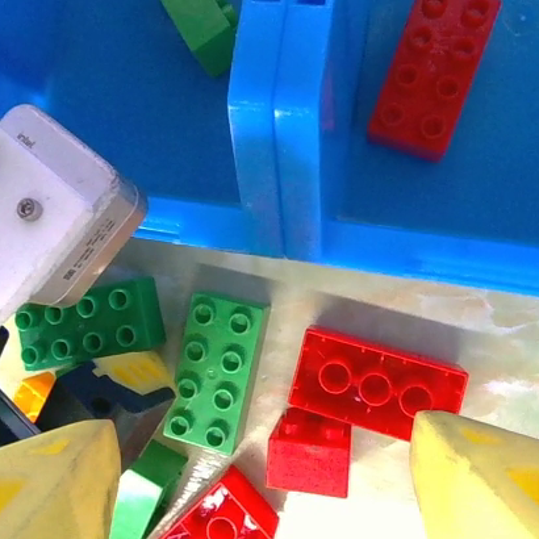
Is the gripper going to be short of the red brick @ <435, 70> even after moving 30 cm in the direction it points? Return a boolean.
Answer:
false
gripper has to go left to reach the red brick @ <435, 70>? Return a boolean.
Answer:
false
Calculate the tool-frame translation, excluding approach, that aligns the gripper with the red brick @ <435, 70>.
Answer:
6.9 cm to the right and 4.9 cm up
